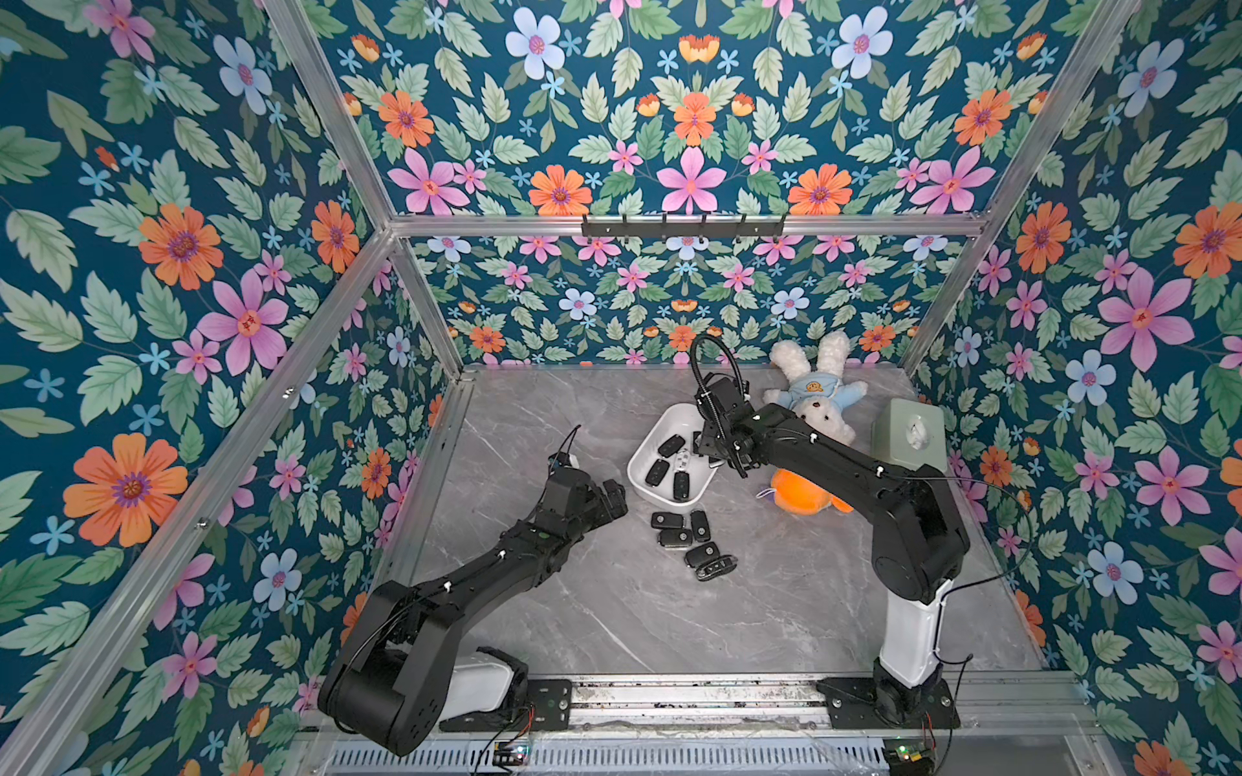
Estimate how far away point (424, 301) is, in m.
1.07
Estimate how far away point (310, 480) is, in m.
0.78
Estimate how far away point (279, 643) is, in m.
0.70
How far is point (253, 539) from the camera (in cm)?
66.6
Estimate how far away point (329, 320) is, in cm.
75.7
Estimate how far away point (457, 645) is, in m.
0.45
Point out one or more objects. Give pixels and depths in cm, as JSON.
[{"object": "black car key below", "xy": [669, 536], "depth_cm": 92.4}, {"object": "black car key", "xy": [708, 552], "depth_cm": 90.4}, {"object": "black car key", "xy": [662, 519], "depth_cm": 94.0}, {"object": "black key with chrome trim", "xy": [720, 565], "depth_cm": 88.3}, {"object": "aluminium front rail", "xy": [609, 704], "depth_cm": 76.6}]
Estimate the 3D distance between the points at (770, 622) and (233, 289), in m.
0.96
